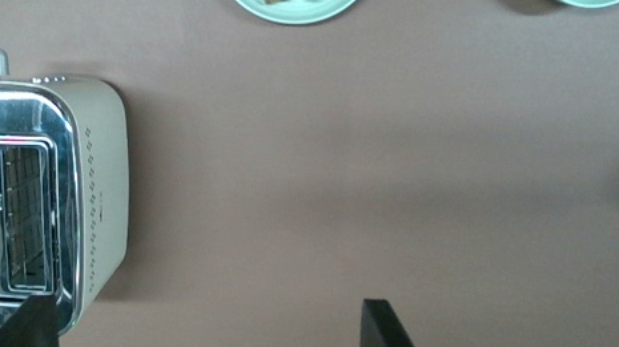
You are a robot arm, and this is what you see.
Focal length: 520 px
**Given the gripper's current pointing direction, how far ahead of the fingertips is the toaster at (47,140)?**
The toaster at (47,140) is 30.7 centimetres ahead.

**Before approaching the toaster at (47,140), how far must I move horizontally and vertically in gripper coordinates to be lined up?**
Go 16.8 centimetres to the left and 2.8 centimetres up.

